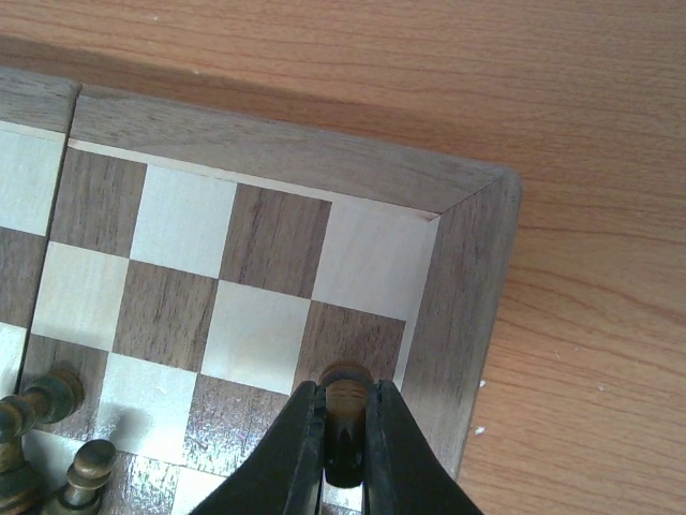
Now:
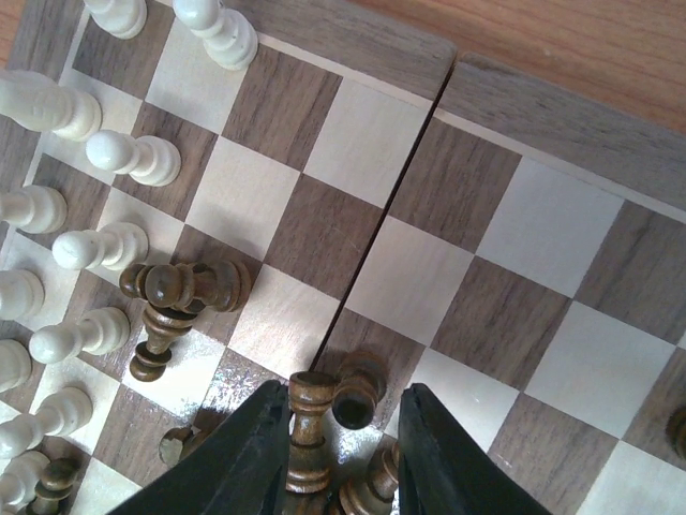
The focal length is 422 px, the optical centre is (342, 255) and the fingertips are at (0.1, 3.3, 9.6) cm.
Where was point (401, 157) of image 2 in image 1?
[50, 187]
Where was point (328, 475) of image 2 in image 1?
[27, 498]
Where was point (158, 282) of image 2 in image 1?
out of view
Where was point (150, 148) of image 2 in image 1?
out of view
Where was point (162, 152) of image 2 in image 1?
out of view
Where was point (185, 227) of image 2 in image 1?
out of view
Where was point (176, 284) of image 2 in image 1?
out of view
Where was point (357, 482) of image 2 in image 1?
[52, 497]
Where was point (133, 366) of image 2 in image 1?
out of view
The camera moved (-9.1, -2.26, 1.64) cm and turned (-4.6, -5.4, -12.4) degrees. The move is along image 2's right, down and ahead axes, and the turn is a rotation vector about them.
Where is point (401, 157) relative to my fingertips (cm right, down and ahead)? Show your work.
Same point in image 1: (50, 187)
Lens distortion: small
Corrected for the turn = (50, 187) rotated by (4.6, 5.4, 12.4) degrees = (123, 102)
Parallax in x = 123 − 401 = -278 px
Pixels from centre = 123 − 342 = -219 px
Depth = (focal length × move right − pixels from centre × move ahead) / parallax = (422 × (-9.1) − (-219) × 1.64) / (-278) = (-3840.2 − (-359.16)) / (-278) = -3481.04 / (-278) = 12.5 cm
Right of the camera = (x − centre x) × depth / focal length = (401 − 342) × 12.5 / 422 = 1.7 cm
Down from the camera = (y − centre y) × depth / focal length = (157 − 255) × 12.5 / 422 = -2.9 cm
Offset = (right, down, depth) − fingertips = (1.7, -2.9, 12.5) − (0.1, 3.3, 9.6) = (1.6, -6.2, 2.9) cm
Would the fingertips close on that exact spot? no
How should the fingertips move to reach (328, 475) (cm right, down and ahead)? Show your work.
Same point in image 1: (27, 498)
Lens distortion: small
Corrected for the turn = (27, 498) rotated by (4.6, 5.4, 12.4) degrees = (58, 380)
Parallax in x = 58 − 328 = -270 px
Pixels from centre = 58 − 342 = -284 px
Depth = (focal length × move right − pixels from centre × move ahead) / parallax = (422 × (-9.1) − (-284) × 1.64) / (-270) = (-3840.2 − (-465.76)) / (-270) = -3374.44 / (-270) = 12.5 cm
Right of the camera = (x − centre x) × depth / focal length = (328 − 342) × 12.5 / 422 = -0.4 cm
Down from the camera = (y − centre y) × depth / focal length = (475 − 255) × 12.5 / 422 = 6.5 cm
Offset = (right, down, depth) − fingertips = (-0.4, 6.5, 12.5) − (0.1, 3.3, 9.6) = (-0.5, 3.2, 2.9) cm
Would the fingertips close on that exact spot? no
